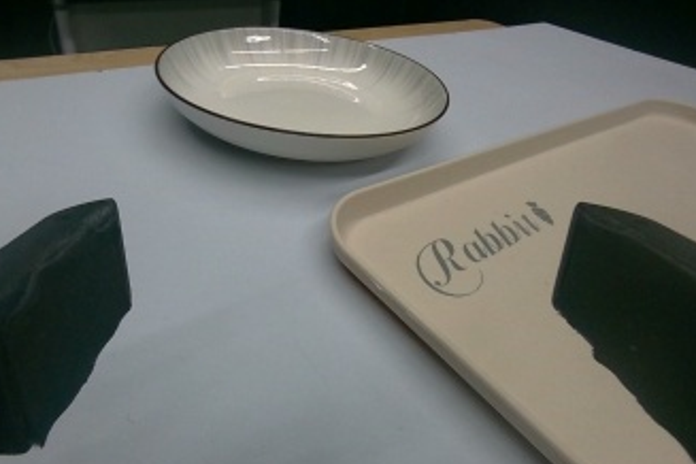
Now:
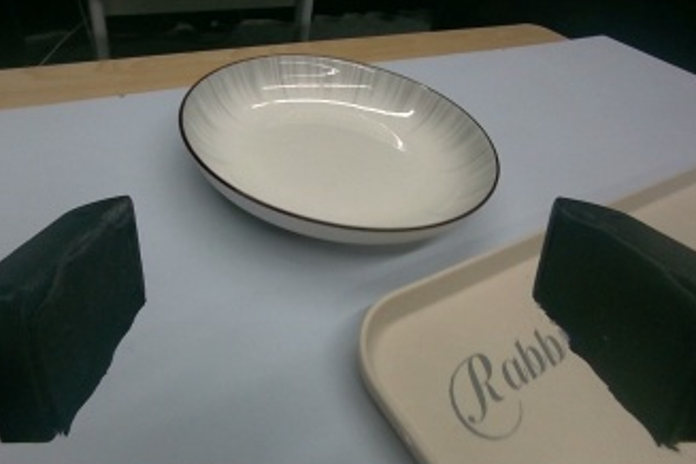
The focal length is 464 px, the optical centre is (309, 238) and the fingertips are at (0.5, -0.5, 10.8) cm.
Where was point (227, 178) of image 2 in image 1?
[203, 106]
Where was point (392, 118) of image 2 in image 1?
[353, 74]
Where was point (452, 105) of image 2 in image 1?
[405, 59]
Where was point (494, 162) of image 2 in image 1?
[445, 93]
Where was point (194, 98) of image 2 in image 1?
[168, 58]
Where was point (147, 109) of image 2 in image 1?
[126, 81]
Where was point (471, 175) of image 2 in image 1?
[427, 109]
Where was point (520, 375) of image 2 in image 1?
[480, 253]
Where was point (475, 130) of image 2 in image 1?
[427, 76]
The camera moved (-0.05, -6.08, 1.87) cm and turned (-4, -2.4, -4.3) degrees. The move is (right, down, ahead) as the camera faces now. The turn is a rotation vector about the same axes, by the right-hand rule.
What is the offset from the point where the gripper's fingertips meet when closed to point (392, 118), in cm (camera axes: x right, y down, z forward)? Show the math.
Same point in image 1: (353, 74)
Lens distortion: small
With the camera's turn undone = (353, 74) rotated by (4, 2.4, 4.3) degrees = (388, 40)
Parallax in y = 40 − 118 = -78 px
Pixels from centre = 40 − 238 = -198 px
Depth = (focal length × move down − pixels from centre × move ahead) / parallax = (464 × (-6.08) − (-198) × 1.87) / (-78) = (-2821.12 − (-370.26)) / (-78) = -2450.86 / (-78) = 31.4 cm
Right of the camera = (x − centre x) × depth / focal length = (392 − 309) × 31.4 / 464 = 5.6 cm
Down from the camera = (y − centre y) × depth / focal length = (118 − 238) × 31.4 / 464 = -8.1 cm
From the fingertips = (right, down, depth) − fingertips = (5.6, -8.1, 31.4) − (0.5, -0.5, 10.8) = (5.1, -7.6, 20.6) cm
Between the fingers? no
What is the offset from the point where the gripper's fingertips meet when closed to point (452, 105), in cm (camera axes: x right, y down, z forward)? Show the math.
Same point in image 1: (405, 59)
Lens distortion: small
With the camera's turn undone = (405, 59) rotated by (4, 2.4, 4.3) degrees = (444, 27)
Parallax in y = 27 − 105 = -78 px
Pixels from centre = 27 − 238 = -211 px
Depth = (focal length × move down − pixels from centre × move ahead) / parallax = (464 × (-6.08) − (-211) × 1.87) / (-78) = (-2821.12 − (-394.57)) / (-78) = -2426.55 / (-78) = 31.1 cm
Right of the camera = (x − centre x) × depth / focal length = (452 − 309) × 31.1 / 464 = 9.6 cm
Down from the camera = (y − centre y) × depth / focal length = (105 − 238) × 31.1 / 464 = -8.9 cm
From the fingertips = (right, down, depth) − fingertips = (9.6, -8.9, 31.1) − (0.5, -0.5, 10.8) = (9.1, -8.4, 20.3) cm
Between the fingers? no
